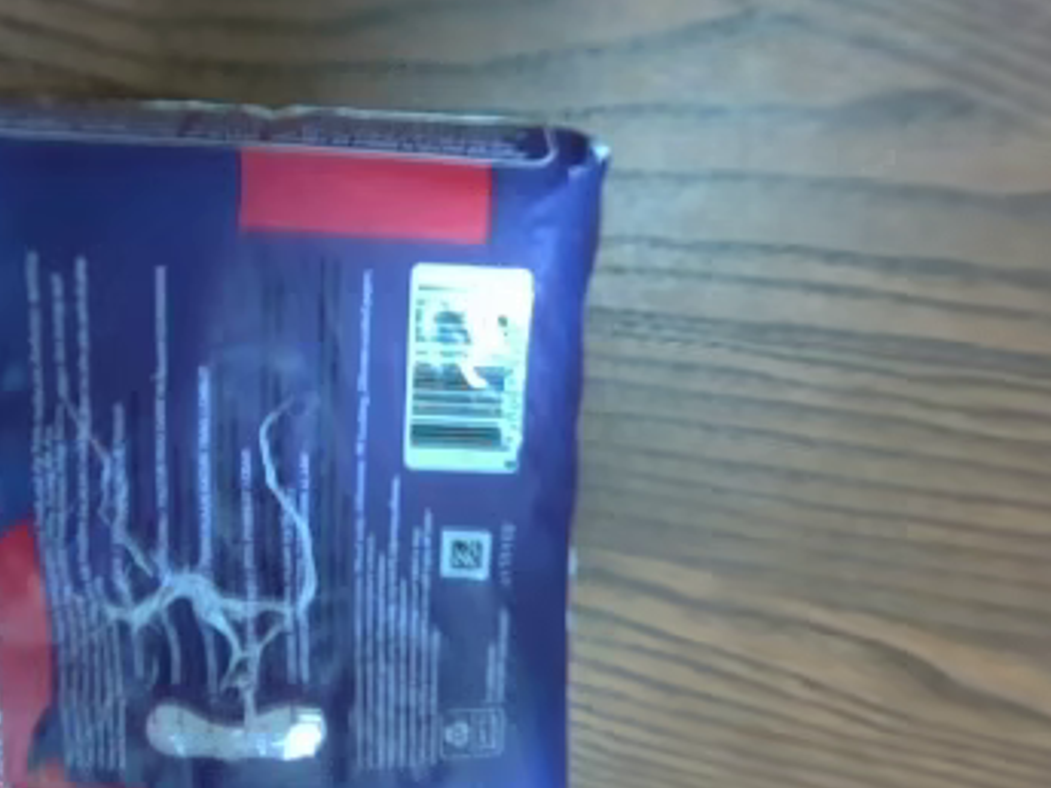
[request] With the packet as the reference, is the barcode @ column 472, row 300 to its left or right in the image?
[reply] right
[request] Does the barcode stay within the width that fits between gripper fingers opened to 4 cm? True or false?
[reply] true
